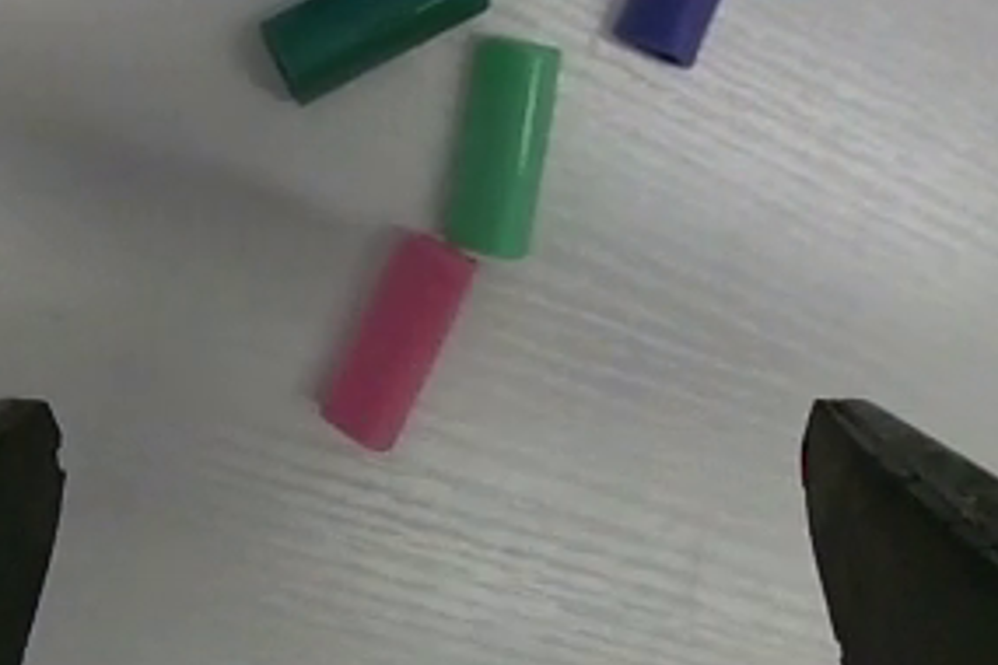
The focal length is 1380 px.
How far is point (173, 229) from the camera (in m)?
0.190
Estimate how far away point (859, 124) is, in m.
0.212
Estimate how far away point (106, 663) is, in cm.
20.0
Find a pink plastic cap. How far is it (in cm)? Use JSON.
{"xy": [407, 323], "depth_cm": 19.6}
